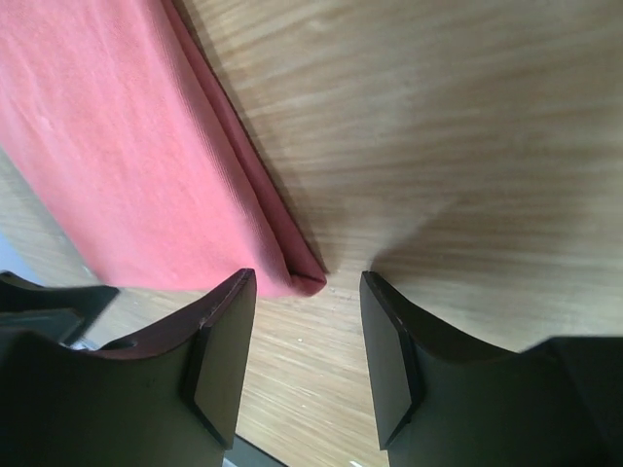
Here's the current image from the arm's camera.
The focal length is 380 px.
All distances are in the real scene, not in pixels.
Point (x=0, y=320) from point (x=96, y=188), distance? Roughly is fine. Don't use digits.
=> Sixteen centimetres.
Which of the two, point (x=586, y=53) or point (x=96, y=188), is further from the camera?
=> Point (x=96, y=188).
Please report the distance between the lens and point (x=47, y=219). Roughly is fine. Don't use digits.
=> Forty centimetres.
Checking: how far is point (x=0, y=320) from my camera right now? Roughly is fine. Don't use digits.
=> Twenty-nine centimetres.
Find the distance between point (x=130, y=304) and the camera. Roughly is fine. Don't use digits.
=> Thirty-nine centimetres.
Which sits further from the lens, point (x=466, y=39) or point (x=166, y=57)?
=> Point (x=166, y=57).
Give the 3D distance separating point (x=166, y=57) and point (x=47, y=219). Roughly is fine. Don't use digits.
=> Thirty-six centimetres.
